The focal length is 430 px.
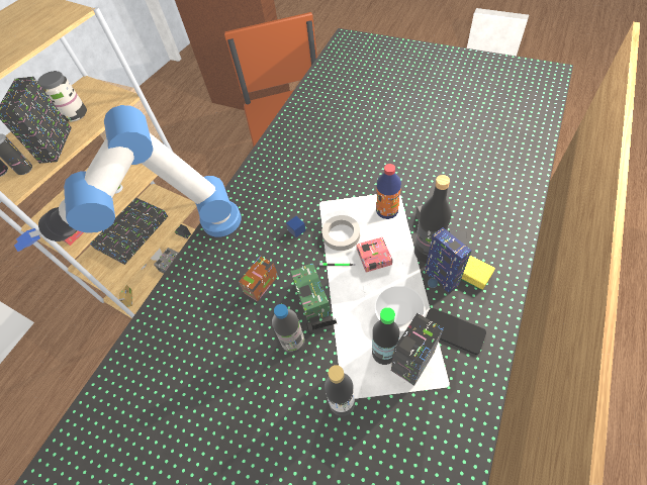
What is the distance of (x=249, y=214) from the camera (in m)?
1.346

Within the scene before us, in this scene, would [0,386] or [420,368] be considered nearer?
[420,368]

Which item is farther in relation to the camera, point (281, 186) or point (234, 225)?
point (281, 186)

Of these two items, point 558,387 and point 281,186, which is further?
point 281,186

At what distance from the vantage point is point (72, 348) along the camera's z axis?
2.087 meters

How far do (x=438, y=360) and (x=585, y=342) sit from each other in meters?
0.323

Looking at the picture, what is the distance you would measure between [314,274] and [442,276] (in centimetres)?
33.1

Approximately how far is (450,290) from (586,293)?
320 millimetres

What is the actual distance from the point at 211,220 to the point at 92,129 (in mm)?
629

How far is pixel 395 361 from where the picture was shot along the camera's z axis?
963mm

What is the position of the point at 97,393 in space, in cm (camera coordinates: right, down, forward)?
(-56.4, 37.8, 107.0)

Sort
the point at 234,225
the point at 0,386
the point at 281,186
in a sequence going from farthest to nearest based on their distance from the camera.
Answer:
the point at 0,386 → the point at 281,186 → the point at 234,225

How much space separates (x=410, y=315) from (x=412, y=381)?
0.176 metres

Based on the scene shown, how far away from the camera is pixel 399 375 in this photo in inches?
40.19

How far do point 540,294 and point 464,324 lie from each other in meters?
0.626

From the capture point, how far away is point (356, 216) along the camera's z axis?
4.279 feet

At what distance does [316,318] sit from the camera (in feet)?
3.681

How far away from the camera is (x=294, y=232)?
1258mm

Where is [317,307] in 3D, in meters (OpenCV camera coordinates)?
(-0.014, 0.163, 1.073)

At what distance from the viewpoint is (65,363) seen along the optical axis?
204.6cm

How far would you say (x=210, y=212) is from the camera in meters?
1.218

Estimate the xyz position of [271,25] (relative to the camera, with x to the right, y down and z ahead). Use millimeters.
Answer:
(-242, -1009, 1992)

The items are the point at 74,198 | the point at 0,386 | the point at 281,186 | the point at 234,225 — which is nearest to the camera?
the point at 74,198
